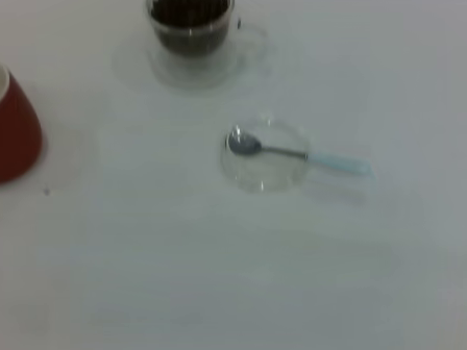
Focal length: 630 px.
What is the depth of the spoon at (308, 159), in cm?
59.6
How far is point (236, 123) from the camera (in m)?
0.623
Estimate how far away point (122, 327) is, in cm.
51.4
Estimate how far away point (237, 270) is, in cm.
53.8
